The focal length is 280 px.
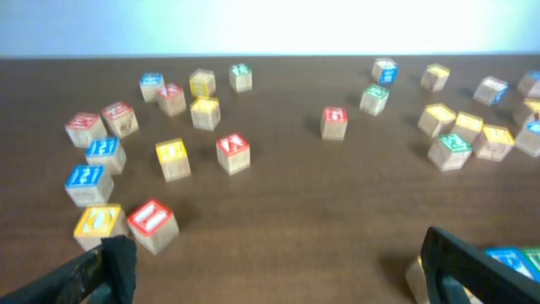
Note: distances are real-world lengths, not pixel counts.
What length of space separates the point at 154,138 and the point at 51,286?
33.9 cm

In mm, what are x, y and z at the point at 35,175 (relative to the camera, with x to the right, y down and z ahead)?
(-283, 27, 325)

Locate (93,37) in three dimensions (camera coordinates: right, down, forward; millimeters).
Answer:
(-363, -235, 555)

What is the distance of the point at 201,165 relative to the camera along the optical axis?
0.343m

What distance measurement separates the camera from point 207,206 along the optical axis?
11.59 inches

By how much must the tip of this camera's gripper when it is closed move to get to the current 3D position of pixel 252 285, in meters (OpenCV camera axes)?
(-0.014, 0.079, 0.136)

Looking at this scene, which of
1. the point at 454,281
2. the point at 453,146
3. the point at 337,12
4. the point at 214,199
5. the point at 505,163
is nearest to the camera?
the point at 454,281

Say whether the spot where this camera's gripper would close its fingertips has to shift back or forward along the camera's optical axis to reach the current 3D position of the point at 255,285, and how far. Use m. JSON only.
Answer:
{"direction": "forward", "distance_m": 0.136}

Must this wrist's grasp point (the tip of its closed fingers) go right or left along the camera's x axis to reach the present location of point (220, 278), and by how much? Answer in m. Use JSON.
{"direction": "left", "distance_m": 0.042}

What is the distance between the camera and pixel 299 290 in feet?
0.751

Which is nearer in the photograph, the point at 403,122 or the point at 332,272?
the point at 332,272

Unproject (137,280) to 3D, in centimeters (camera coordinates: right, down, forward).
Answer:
(-11.3, 10.9, 23.1)

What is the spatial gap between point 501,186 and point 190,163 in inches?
15.04

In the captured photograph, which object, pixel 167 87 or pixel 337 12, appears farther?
pixel 337 12

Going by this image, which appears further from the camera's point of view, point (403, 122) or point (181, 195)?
point (403, 122)

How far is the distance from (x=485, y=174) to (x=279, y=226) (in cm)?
27.5

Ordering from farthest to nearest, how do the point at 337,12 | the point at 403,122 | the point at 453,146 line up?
the point at 337,12 > the point at 403,122 > the point at 453,146

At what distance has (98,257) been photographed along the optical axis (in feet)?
0.253

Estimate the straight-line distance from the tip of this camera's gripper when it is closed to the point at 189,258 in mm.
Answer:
180

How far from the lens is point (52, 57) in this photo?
57.3 centimetres

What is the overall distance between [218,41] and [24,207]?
44.0 cm

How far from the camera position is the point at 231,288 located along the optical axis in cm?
22.9

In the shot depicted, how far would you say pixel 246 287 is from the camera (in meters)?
0.230

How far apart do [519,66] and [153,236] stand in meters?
0.794

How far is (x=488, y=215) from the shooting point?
29.3cm

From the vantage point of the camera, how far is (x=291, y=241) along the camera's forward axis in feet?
0.865

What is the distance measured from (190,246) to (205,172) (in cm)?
9.9
